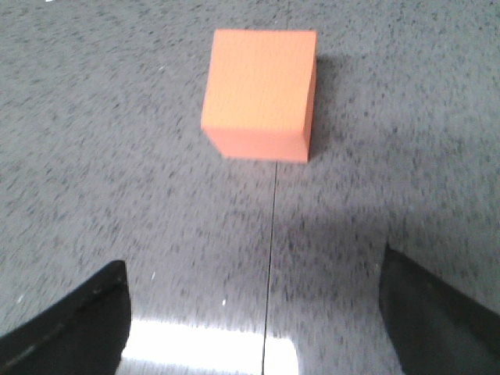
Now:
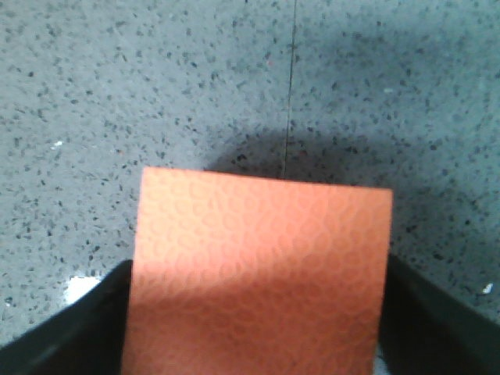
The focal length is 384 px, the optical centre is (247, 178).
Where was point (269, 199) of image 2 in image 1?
[265, 42]
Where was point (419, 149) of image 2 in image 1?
[355, 62]
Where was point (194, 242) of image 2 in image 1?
[233, 60]
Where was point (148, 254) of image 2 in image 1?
[214, 65]
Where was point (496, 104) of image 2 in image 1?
[397, 37]
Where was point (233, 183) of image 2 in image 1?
[250, 37]
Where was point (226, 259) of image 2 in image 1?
[246, 65]
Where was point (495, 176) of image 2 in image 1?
[397, 73]
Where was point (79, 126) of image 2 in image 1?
[173, 59]
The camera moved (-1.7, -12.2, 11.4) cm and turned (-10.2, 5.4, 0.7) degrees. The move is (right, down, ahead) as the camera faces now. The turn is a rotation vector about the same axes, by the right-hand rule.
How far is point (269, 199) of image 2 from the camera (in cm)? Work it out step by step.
In image 1: (265, 42)
Lens distortion: small
Corrected for the turn = (265, 42) rotated by (10.2, -5.4, -0.7) degrees = (226, -41)
Disparity in y = -41 − 199 = -240 px
Pixels from centre = -41 − 178 = -219 px
Depth = (focal length × move down − pixels from centre × move ahead) ÷ disparity = (384 × (-12.2) − (-219) × 11.4) ÷ (-240) = (-4684.8 − (-2496.6)) ÷ (-240) = -2188.2 ÷ (-240) = 9.1 cm
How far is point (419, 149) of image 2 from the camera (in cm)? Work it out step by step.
In image 1: (355, 62)
Lens distortion: small
Corrected for the turn = (355, 62) rotated by (10.2, -5.4, -0.7) degrees = (321, -15)
Disparity in y = -15 − 149 = -164 px
Pixels from centre = -15 − 178 = -193 px
Depth = (focal length × move down − pixels from centre × move ahead) ÷ disparity = (384 × (-12.2) − (-193) × 11.4) ÷ (-164) = (-4684.8 − (-2200.2)) ÷ (-164) = -2484.6 ÷ (-164) = 15.1 cm
